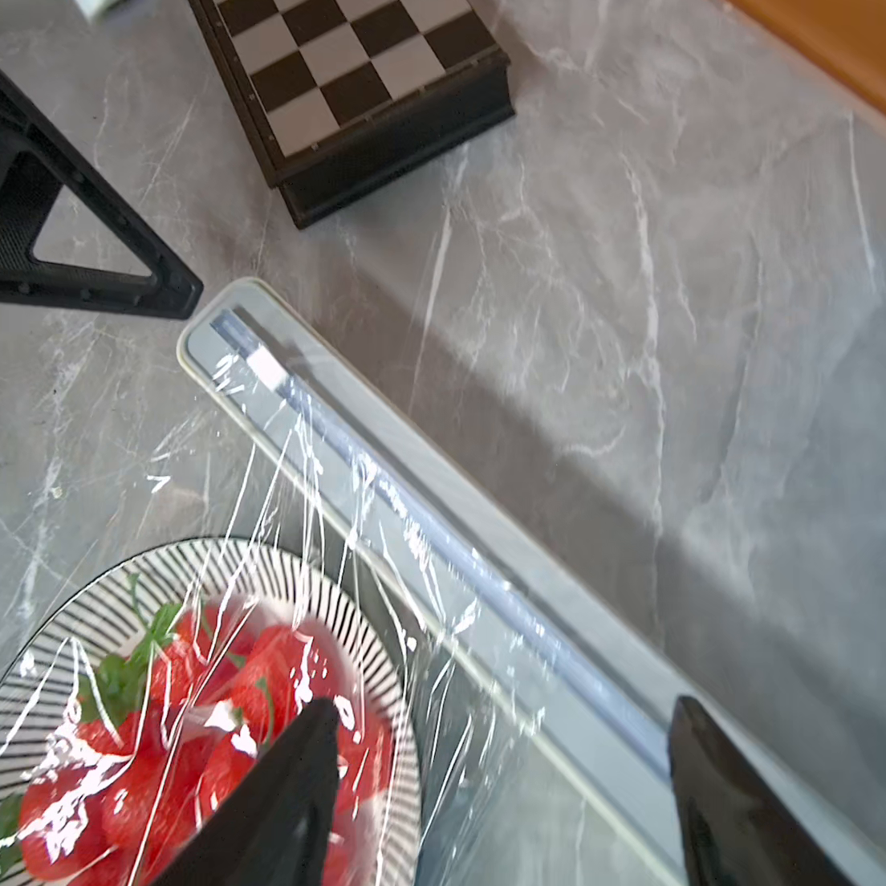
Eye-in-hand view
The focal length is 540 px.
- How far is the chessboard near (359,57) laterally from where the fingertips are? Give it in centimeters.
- Left by 9.1 centimeters.
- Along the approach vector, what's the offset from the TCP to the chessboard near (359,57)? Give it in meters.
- 0.332 meters.
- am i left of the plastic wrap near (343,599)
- No.
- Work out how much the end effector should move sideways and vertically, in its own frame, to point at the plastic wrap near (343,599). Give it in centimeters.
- Left by 7.3 centimeters; down by 9.0 centimeters.
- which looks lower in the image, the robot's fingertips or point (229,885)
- Point (229,885).
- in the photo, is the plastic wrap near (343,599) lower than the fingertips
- No.
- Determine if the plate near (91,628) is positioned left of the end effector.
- Yes.
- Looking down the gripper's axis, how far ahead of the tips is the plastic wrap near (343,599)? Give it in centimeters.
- 12.2 centimeters.
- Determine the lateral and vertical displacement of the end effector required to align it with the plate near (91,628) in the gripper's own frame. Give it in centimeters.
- Left by 19.0 centimeters; down by 10.4 centimeters.
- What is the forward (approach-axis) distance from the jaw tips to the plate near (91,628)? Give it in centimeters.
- 11.9 centimeters.
